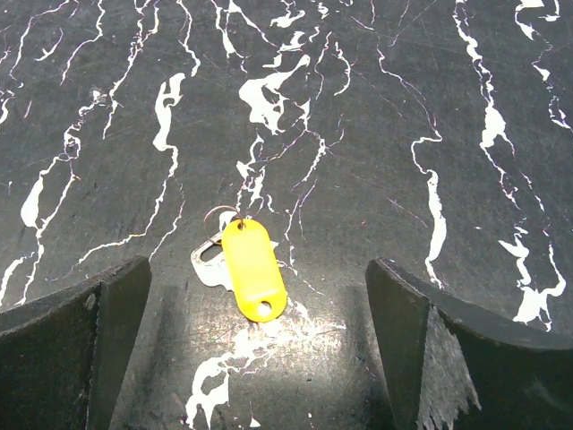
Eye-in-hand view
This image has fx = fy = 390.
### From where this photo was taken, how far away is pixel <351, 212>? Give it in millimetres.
191 millimetres.

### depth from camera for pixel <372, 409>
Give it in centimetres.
15.6 centimetres.

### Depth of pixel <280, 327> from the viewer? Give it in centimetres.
16.8 centimetres.

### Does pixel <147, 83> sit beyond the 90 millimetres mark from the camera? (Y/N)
Y.

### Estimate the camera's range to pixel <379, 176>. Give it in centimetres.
19.9 centimetres.

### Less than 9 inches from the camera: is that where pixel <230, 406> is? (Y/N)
Y.

